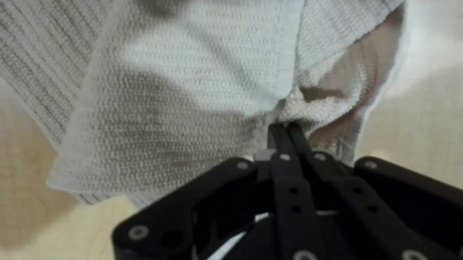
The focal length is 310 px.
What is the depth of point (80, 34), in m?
0.169
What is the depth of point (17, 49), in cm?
16.7
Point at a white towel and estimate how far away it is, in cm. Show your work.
Pixel: (187, 90)
Endpoints: (11, 86), (385, 86)
Size in the image = 385 - 11 = 374 px
Real size: about 21.0 cm
Depth = focal length * real size / size in the image = 310 * 21.0 / 374 = 17.4 cm
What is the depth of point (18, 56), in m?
0.169
